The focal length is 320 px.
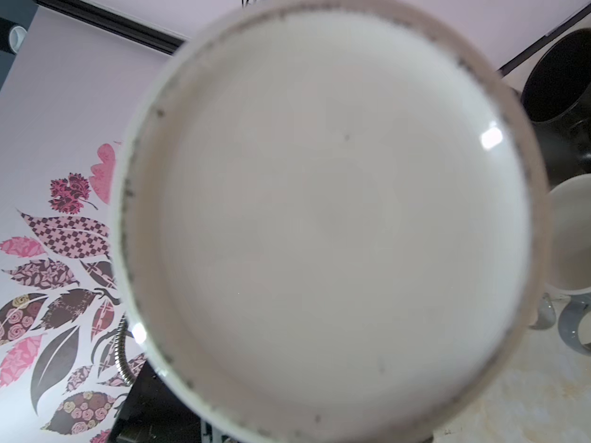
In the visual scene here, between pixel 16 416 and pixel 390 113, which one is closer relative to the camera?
pixel 390 113

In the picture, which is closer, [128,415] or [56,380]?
[128,415]

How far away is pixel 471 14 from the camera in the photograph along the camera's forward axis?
471 millimetres

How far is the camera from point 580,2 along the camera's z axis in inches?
15.21

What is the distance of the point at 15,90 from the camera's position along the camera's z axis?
0.729 meters

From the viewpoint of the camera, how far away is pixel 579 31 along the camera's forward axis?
0.820ft

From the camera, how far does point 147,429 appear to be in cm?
23.1

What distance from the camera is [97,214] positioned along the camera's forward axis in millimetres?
729

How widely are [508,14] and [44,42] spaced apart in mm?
931

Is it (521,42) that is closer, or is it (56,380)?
(521,42)

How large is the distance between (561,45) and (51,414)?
977mm

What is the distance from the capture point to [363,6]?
1.76 inches

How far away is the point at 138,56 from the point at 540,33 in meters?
0.813

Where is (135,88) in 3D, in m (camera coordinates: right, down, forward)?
(-0.369, -0.290, 0.765)

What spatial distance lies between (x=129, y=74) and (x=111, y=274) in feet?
1.411

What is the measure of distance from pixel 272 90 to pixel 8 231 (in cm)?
87.4

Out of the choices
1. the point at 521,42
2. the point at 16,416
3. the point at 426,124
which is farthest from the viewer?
the point at 16,416

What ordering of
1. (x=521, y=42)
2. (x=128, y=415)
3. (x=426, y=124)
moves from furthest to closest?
(x=521, y=42), (x=128, y=415), (x=426, y=124)

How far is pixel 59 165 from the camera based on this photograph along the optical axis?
72.7 cm

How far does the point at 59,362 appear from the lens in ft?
2.263

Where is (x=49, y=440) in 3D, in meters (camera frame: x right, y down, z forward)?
(-0.479, 0.405, 0.673)

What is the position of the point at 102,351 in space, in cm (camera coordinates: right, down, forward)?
(-39.9, 25.3, 70.2)

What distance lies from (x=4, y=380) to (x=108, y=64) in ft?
2.136
